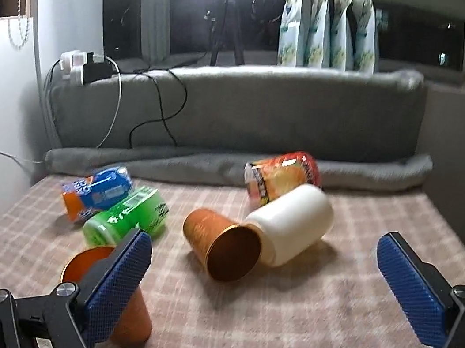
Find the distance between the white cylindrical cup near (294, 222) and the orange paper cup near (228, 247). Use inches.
roughly 3.4 in
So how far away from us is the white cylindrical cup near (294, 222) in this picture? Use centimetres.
Roughly 29.4 cm.
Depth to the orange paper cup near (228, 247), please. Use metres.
0.309 m, roughly.
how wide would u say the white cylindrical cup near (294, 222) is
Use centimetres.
It measures about 6.8 cm.
